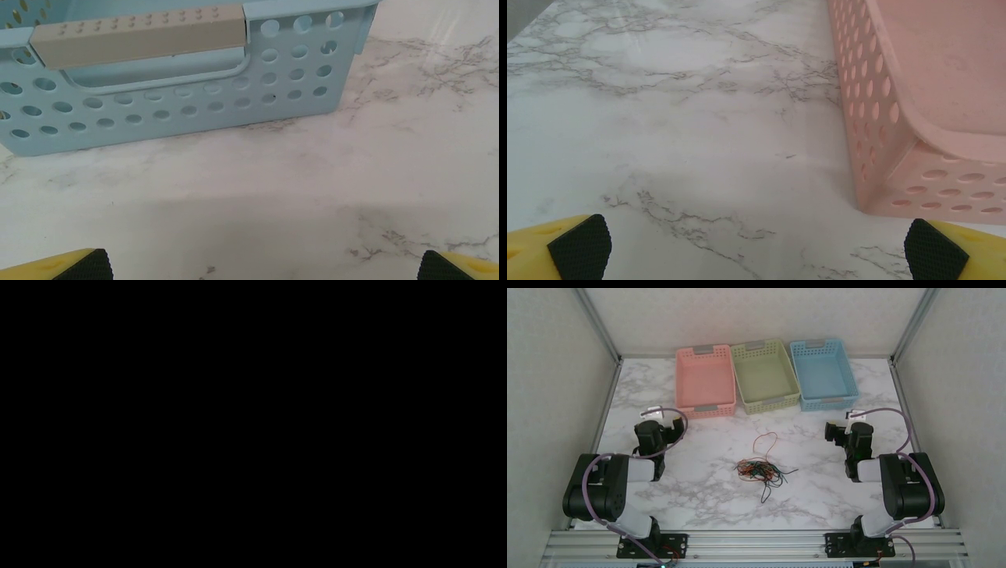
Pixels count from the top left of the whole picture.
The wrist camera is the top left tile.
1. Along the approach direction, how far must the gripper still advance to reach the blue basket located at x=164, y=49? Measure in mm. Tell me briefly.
The axial distance from the jaws to the blue basket located at x=164, y=49 is 65 mm.
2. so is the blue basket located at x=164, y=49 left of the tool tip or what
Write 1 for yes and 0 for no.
1
